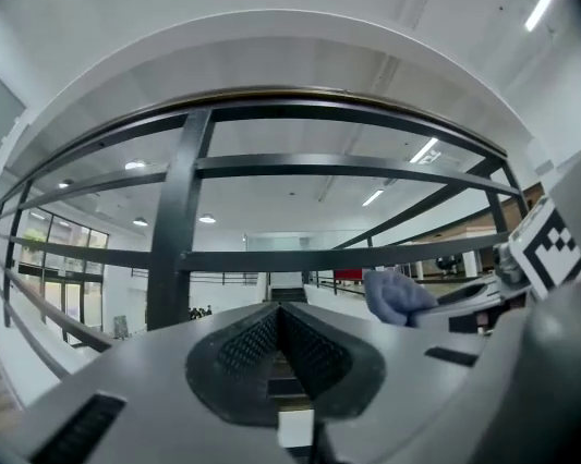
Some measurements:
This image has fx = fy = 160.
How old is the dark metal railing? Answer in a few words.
Can't tell from the photo.
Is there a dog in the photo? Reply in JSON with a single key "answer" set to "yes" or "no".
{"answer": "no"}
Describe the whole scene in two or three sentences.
A wide-angle view looks past a grey gripper with dark textured fingertips towards a dark metal railing inside a bright building. Beyond the railing are white walls, a high ceiling with lights, a staircase and tall windows on the left. On the right, a second gripper-like device with a black-and-white square marker is next to a bluish-grey object.
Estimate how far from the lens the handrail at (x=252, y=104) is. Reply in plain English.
Depth: 1.0 feet.
